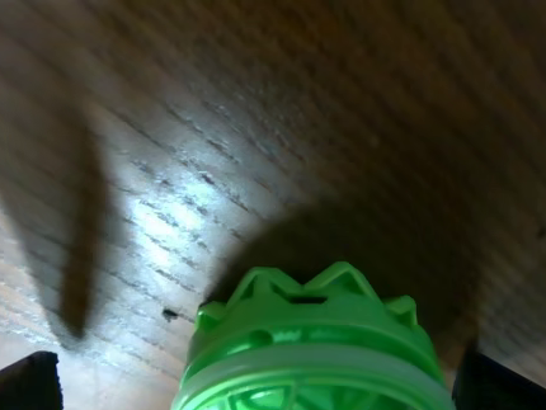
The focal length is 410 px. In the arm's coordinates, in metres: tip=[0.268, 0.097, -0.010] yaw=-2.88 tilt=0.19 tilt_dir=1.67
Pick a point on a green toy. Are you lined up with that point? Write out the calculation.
Green toy: pixel (311, 381)
Going straight down, the gripper lands at: (247, 358)
Error right in the picture ≈ 0.011 m
Error up in the picture ≈ 0.029 m (measured parallel to the ground, though from here the point appears below the landing spot)
Picture right, in the arm's axes = (cos(yaw), sin(yaw)) = (cos(-2.88), sin(-2.88)) = (-0.966, -0.259)
Picture up, in the arm's axes = (-sin(yaw), cos(yaw)) = (0.259, -0.966)
Move = error right * picture right + error up * picture up = 0.011 * (-0.966, -0.259) + 0.029 * (0.259, -0.966) = (-0.003, -0.031) m
Goal = tip + move = (0.268, 0.097) + (-0.003, -0.031) = (0.265, 0.066) m
Length of the move = sqrt((-0.003)^2 + (-0.031)^2) = 0.031 m
Lined up (within 0.02 m)? 0.031 >= 0.02, so no
